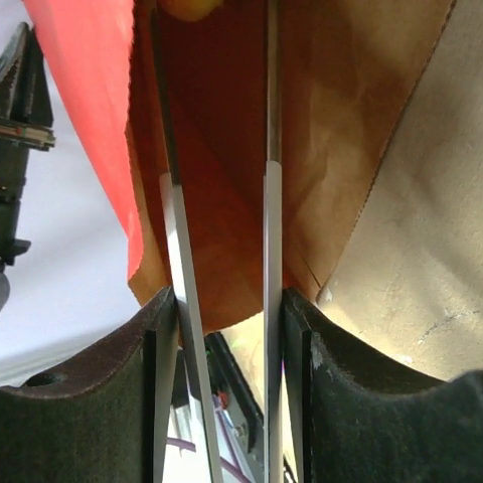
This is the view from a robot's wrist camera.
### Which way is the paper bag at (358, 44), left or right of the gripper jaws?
Hmm, right.

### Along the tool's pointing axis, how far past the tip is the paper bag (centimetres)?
About 5.7 centimeters.

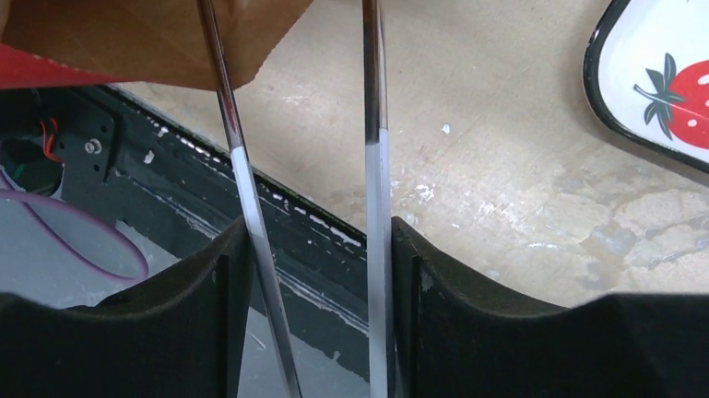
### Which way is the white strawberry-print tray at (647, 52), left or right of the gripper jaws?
Hmm, right.

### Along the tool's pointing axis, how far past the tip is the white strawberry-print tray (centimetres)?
About 9.7 centimeters.

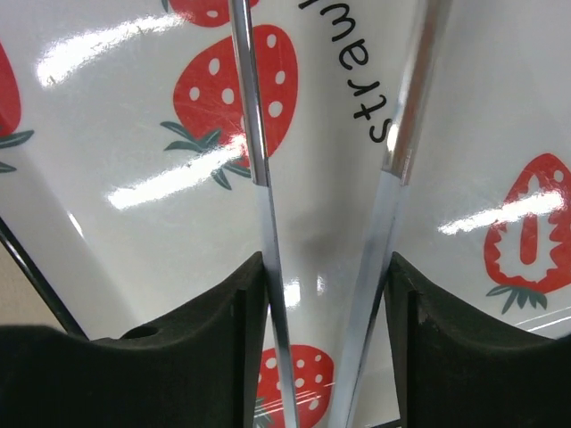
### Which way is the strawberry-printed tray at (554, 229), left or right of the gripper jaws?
Hmm, right.

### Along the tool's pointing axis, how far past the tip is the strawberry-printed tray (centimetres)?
About 1.4 centimeters.

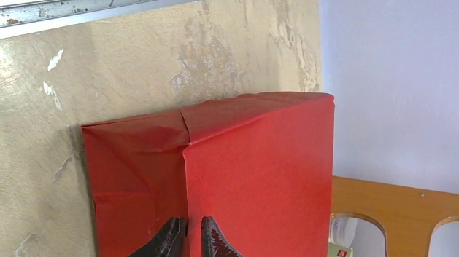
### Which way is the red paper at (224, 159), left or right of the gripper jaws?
Hmm, right.

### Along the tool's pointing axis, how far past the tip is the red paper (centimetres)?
About 3.0 centimeters.

